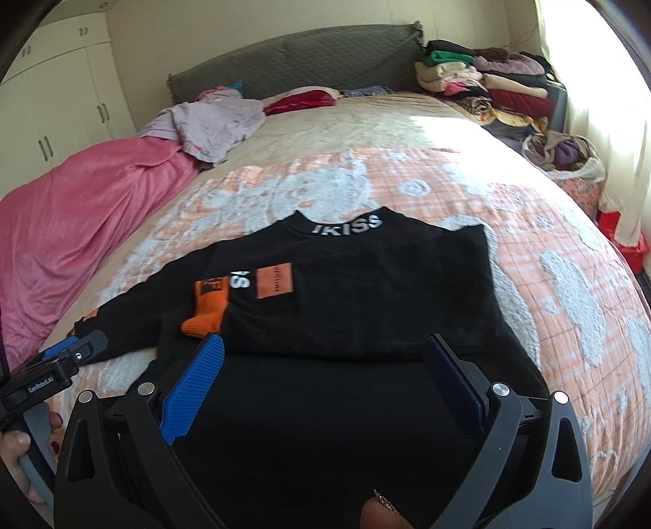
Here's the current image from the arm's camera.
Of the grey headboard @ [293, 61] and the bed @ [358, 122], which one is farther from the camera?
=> The grey headboard lies farther out.
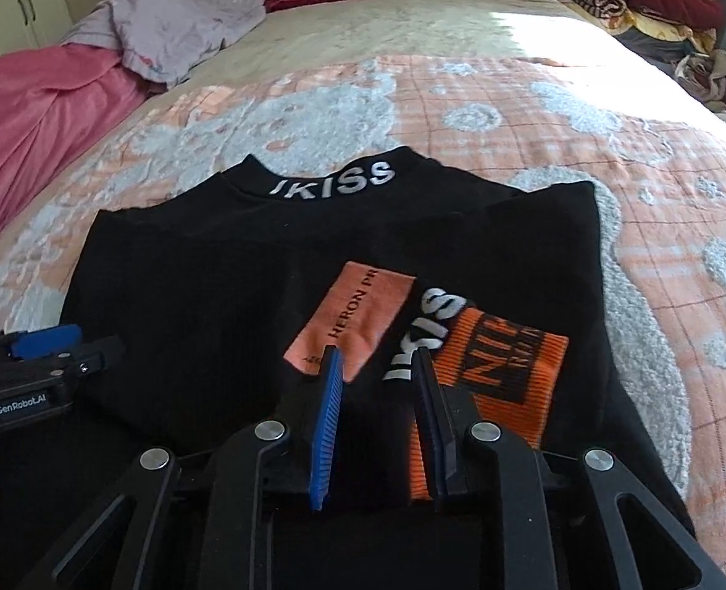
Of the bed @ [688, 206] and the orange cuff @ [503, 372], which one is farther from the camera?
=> The bed lies farther out.
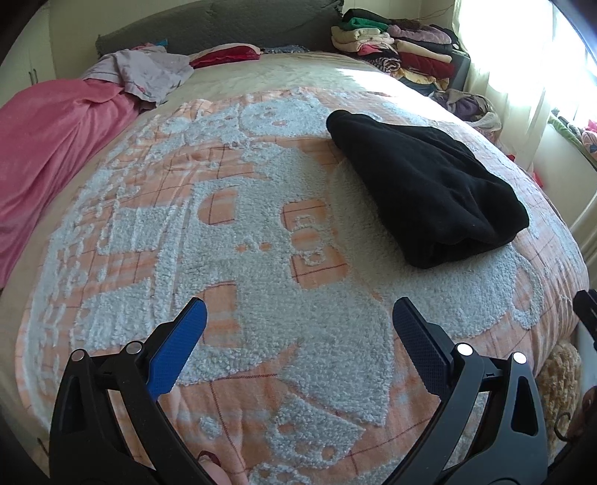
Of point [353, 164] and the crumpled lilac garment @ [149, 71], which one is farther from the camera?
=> The crumpled lilac garment @ [149, 71] lies farther out.
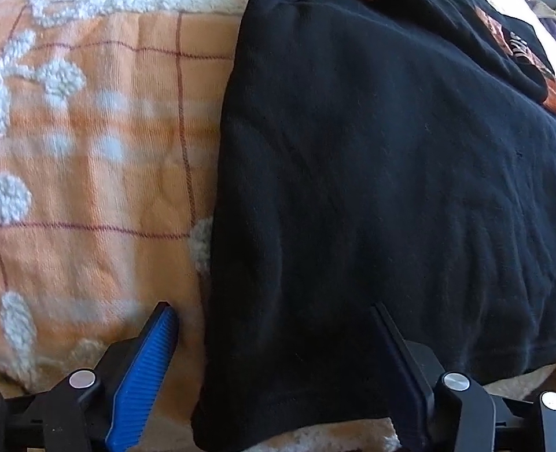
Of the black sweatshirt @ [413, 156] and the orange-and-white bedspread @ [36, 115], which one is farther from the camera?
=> The black sweatshirt lies farther out.
